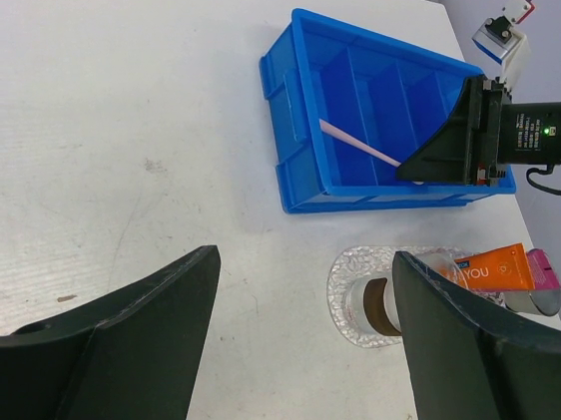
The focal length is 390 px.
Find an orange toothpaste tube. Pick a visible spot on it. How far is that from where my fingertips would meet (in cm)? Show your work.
Where the fingertips would meet: at (304, 258), depth ≈ 14.9 cm
Orange toothpaste tube: at (502, 268), depth ≈ 39.3 cm
Ahead = object depth - fingertip depth = 39.3 - 14.9 = 24.4 cm
Right of the fingertips ≈ 19.1 cm
Down from the fingertips ≈ 3.9 cm
Distance = sqrt(ahead^2 + right^2 + down^2) = sqrt(24.4^2 + 19.1^2 + 3.9^2) = 31.2 cm
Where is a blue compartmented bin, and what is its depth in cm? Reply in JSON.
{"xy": [384, 89], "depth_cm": 52.3}
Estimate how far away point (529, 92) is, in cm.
70.8
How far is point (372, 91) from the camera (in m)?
0.54
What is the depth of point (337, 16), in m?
0.56
